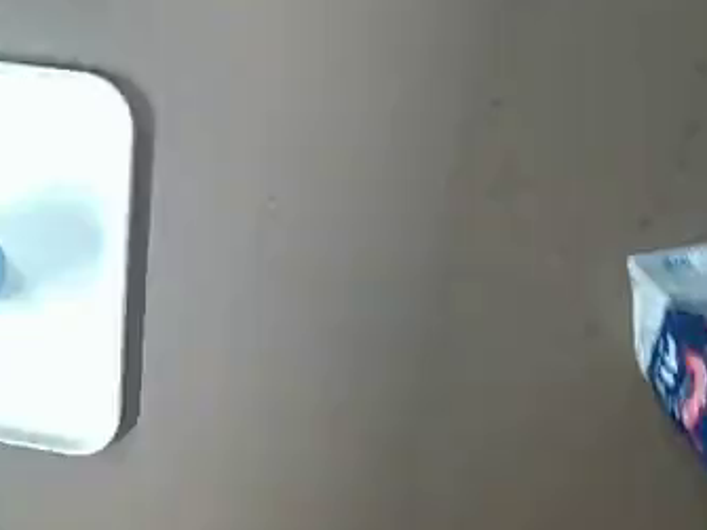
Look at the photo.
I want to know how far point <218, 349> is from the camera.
563mm.
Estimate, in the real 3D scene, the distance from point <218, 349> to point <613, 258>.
269mm.
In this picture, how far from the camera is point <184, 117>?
541mm.
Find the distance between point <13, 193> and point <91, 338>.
111mm.
